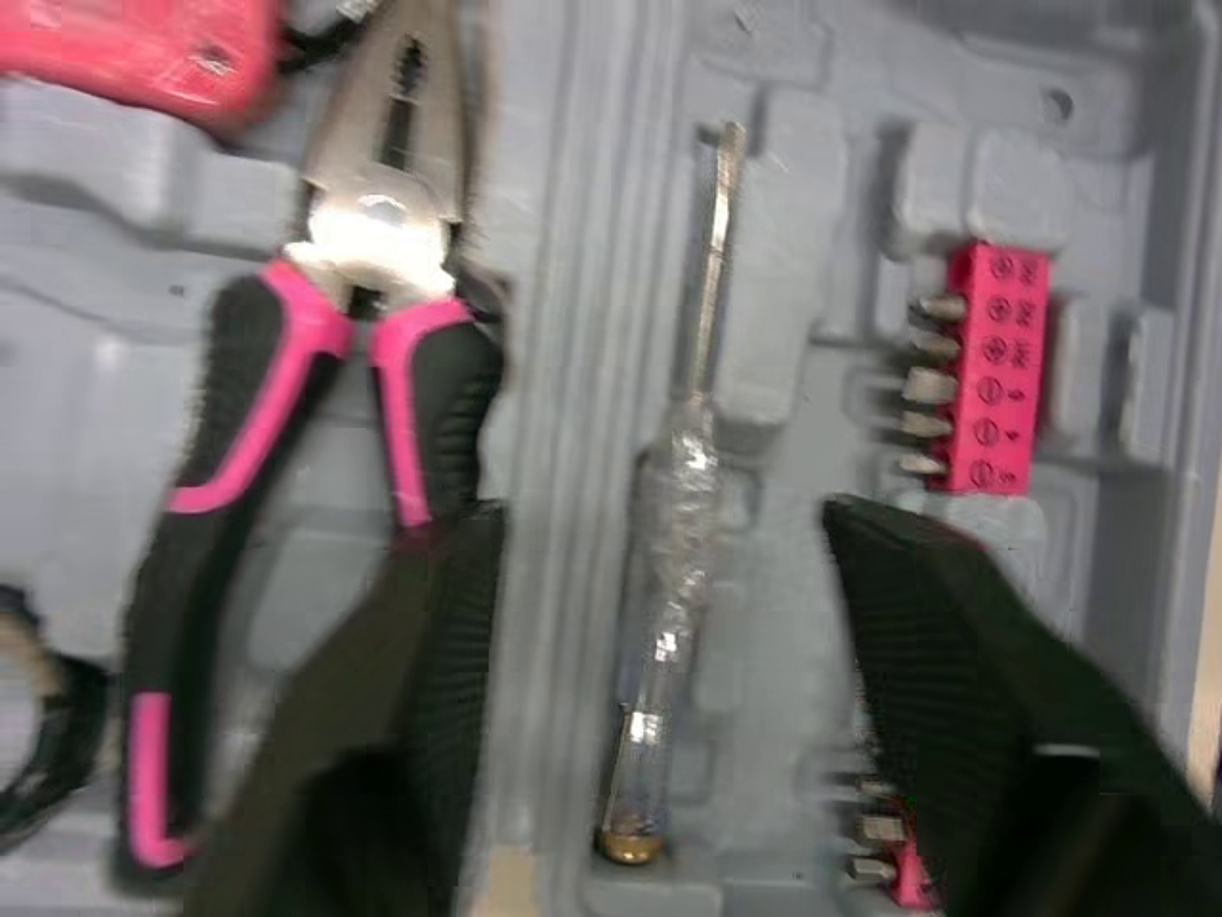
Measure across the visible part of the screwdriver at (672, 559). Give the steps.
Actual size ≈ 13.8 cm
Opposite edges: (637, 862), (724, 126)
Size in the image = sqrt((724 - 637)^2 + (862 - 126)^2) = 741 px
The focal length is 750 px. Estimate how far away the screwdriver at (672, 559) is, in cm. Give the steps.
Depth = focal length * actual size / size in the image = 750 * 13.8 / 741 = 14.0 cm
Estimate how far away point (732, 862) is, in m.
0.153
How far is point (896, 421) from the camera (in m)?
0.152
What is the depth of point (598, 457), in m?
0.131
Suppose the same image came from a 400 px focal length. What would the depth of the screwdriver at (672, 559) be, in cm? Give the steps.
Depth = focal length * actual size / size in the image = 400 * 13.8 / 741 = 7.4 cm
